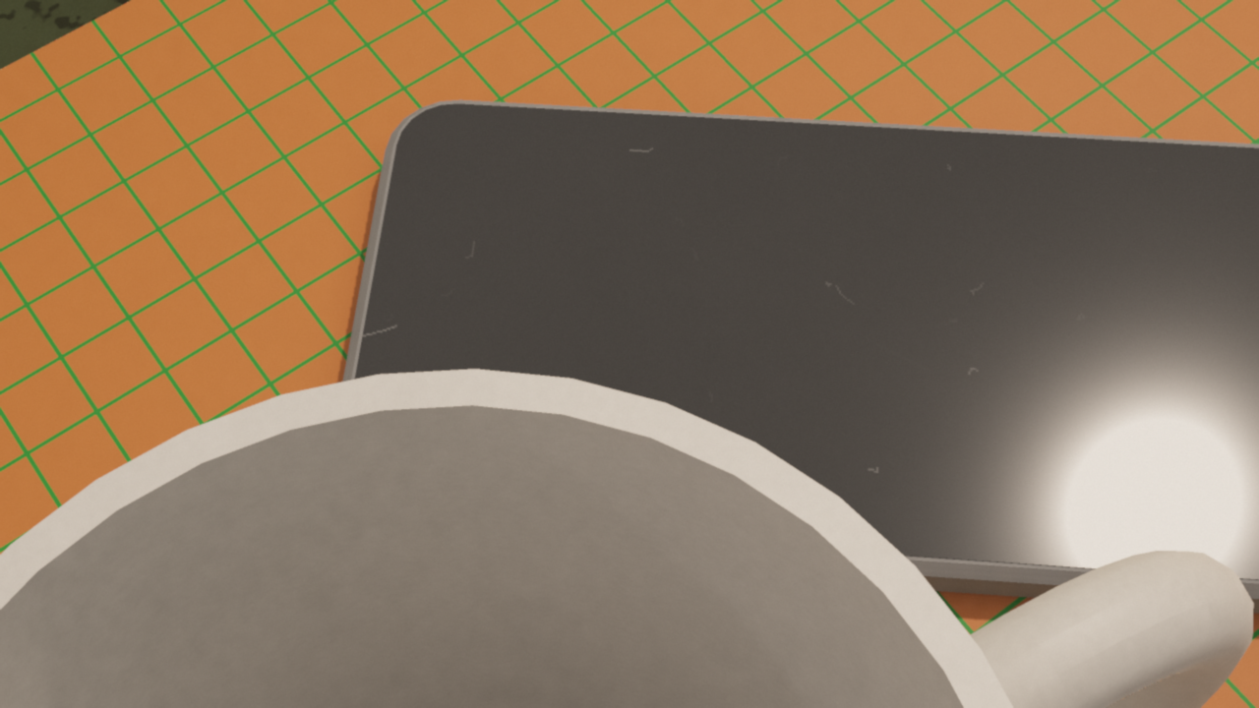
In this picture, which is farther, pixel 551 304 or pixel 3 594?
pixel 551 304

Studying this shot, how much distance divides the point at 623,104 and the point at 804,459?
71 mm

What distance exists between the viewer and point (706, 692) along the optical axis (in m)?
0.16

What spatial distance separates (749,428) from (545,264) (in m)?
0.04

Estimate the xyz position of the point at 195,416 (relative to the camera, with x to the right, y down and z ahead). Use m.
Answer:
(-0.062, 0.009, 0.236)

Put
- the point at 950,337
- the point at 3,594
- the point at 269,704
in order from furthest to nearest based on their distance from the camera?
the point at 950,337, the point at 269,704, the point at 3,594

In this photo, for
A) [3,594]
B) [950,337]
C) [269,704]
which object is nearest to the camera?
[3,594]

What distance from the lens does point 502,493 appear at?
13.5 cm

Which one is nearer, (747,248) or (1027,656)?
(1027,656)

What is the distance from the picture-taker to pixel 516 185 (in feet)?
0.80

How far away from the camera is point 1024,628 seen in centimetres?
12.6

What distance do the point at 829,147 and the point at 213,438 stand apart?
0.14 metres

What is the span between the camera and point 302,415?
12.1cm

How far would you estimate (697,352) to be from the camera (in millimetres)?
231

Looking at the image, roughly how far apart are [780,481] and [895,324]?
0.12 metres

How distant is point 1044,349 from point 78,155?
0.489 feet

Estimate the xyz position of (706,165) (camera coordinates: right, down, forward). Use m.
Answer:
(0.011, -0.028, 0.246)

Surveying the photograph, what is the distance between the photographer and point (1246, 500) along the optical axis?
21.9cm

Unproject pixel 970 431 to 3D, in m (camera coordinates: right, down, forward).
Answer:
(0.046, 0.010, 0.225)

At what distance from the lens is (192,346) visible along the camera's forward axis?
0.24m

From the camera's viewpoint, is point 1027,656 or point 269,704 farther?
point 269,704

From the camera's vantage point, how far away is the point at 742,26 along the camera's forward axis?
269 millimetres

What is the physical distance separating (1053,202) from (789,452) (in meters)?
0.06
